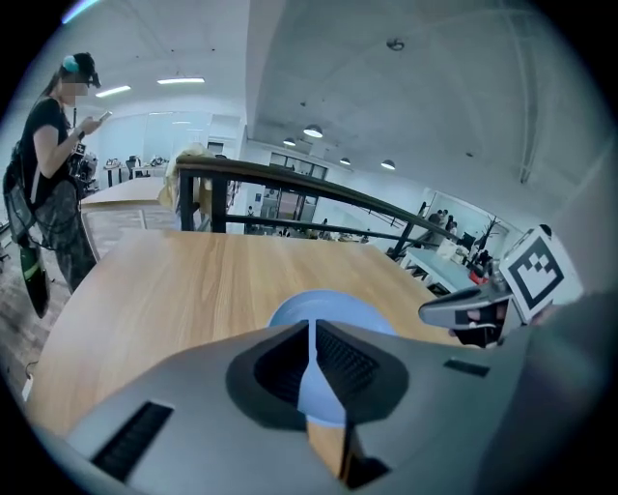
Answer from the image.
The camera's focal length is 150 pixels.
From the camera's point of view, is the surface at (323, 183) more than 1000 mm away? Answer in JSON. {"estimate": false}
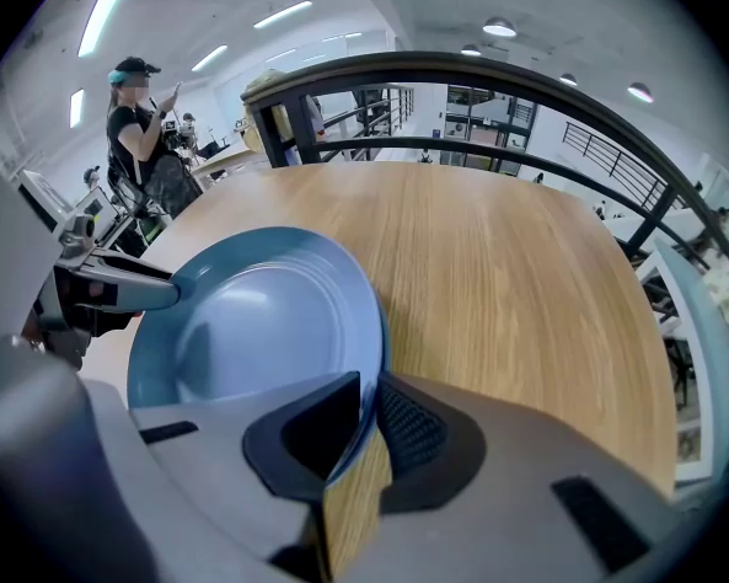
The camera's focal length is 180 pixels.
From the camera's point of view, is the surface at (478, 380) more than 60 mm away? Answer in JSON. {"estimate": true}
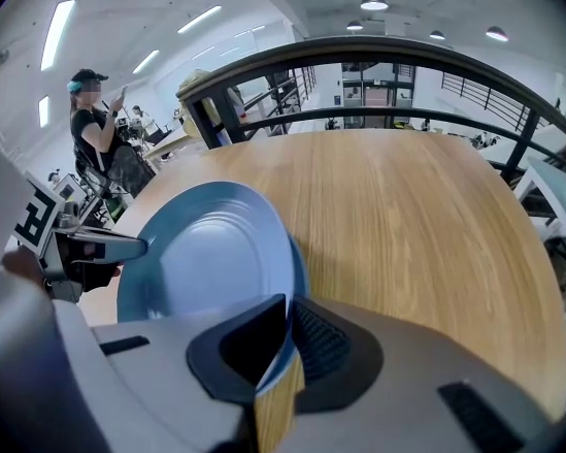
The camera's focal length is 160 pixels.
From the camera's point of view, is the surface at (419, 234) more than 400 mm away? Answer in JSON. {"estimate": false}
